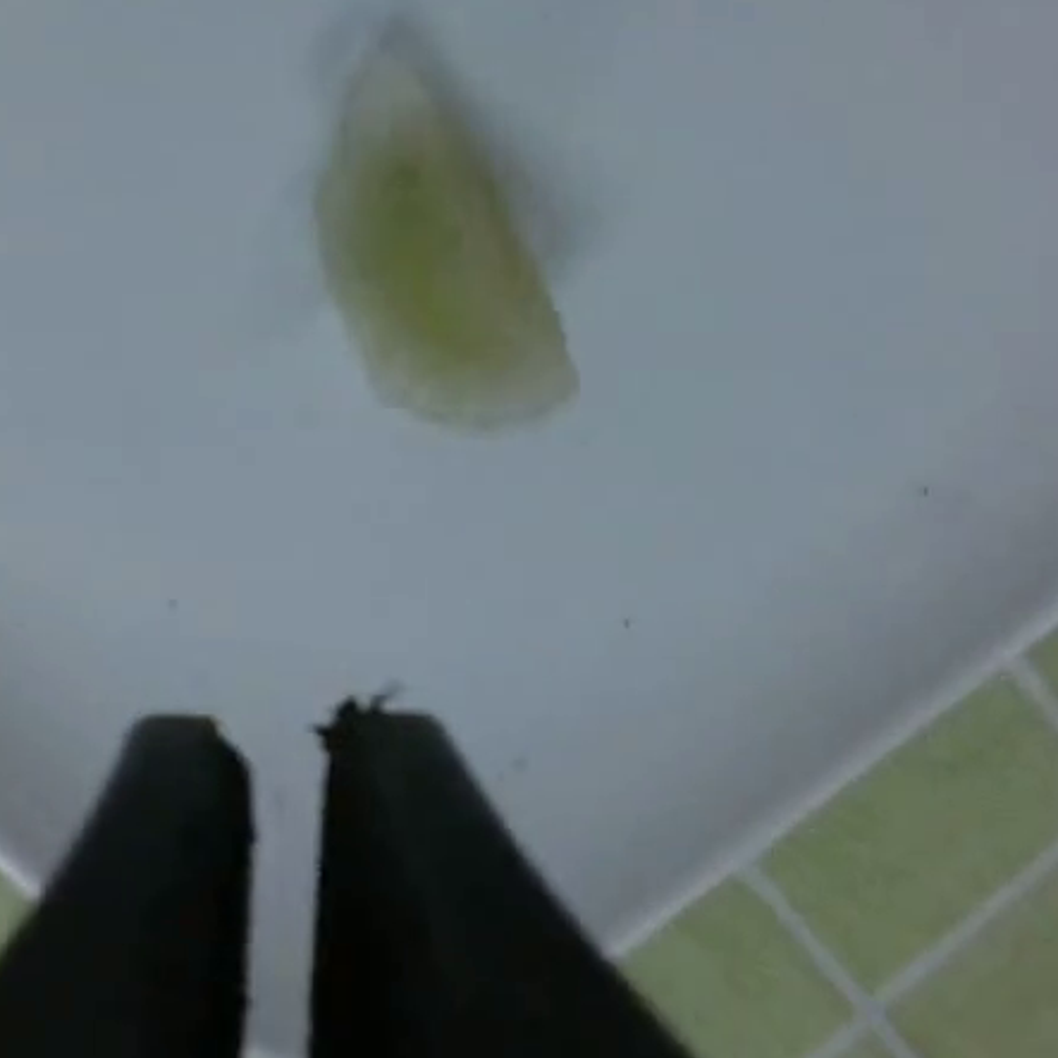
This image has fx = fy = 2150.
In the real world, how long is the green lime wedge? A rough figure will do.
5 centimetres
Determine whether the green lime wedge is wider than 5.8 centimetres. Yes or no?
no
